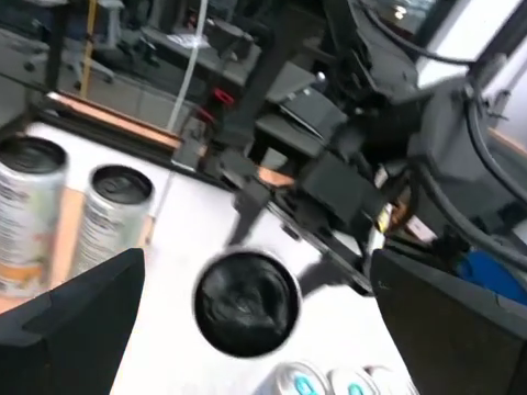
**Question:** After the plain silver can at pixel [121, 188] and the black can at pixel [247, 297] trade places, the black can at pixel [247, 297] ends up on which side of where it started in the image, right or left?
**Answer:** left

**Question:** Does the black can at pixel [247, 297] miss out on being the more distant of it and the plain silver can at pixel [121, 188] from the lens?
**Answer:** yes

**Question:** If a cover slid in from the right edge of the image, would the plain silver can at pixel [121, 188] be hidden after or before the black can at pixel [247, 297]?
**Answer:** after

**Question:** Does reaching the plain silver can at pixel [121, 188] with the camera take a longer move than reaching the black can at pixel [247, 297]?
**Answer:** yes

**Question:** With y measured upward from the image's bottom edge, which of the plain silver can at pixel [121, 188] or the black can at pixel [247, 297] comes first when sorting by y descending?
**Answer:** the plain silver can

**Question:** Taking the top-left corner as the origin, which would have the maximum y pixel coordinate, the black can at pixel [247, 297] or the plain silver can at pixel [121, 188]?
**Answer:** the black can

